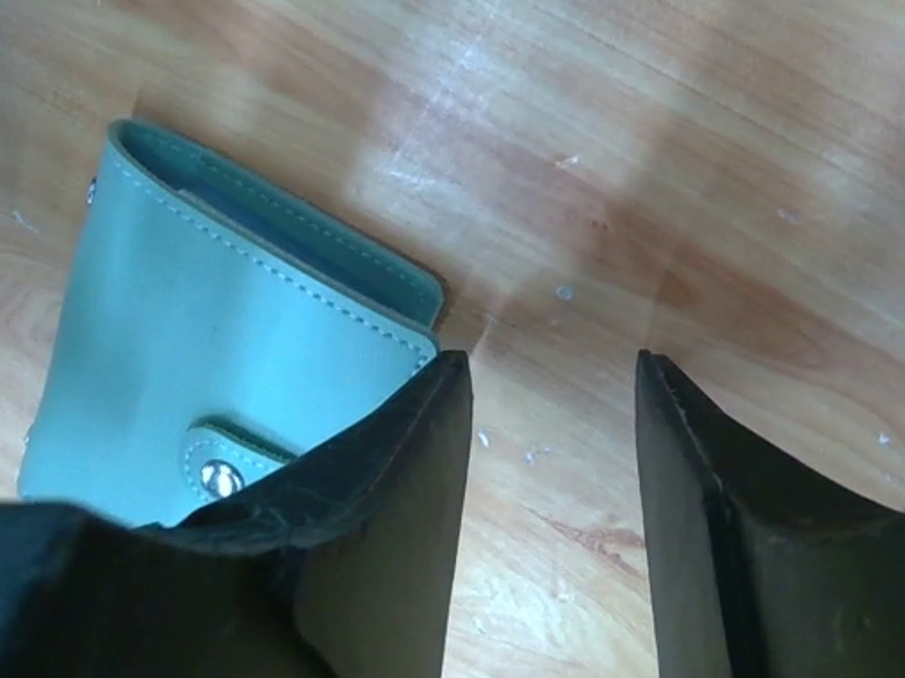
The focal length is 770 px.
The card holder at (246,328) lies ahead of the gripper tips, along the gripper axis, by 0.007 m.
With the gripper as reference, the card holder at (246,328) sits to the left.
